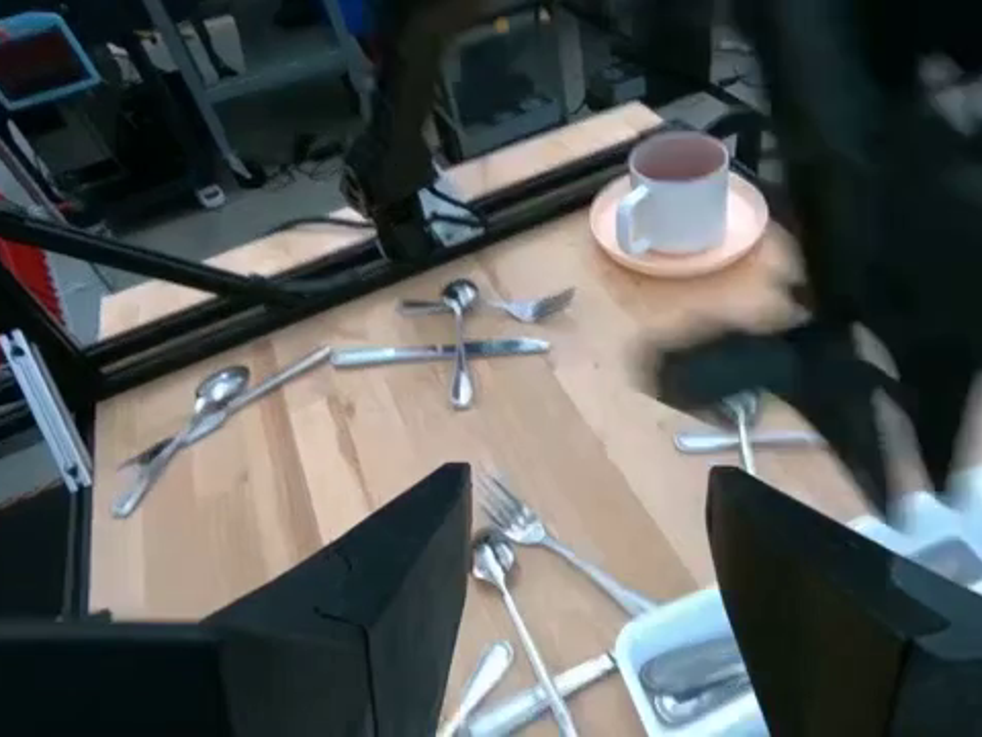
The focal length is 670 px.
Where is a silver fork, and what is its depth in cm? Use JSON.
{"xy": [514, 518], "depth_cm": 50.6}
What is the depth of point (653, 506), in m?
0.50
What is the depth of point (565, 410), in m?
0.57
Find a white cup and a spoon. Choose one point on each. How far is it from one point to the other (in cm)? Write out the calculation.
White cup: at (674, 205), depth ≈ 63.5 cm
Spoon: at (224, 385), depth ≈ 65.4 cm
Difference in the image plane ≈ 47.3 cm
Depth difference = 65.4 − 63.5 = 1.9 cm
Distance = √(difference in the image plane² + depth difference²) = √(47.3² + 1.9²) = 47.3 cm
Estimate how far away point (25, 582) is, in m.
0.57
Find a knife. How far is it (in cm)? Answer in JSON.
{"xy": [510, 347], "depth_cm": 63.2}
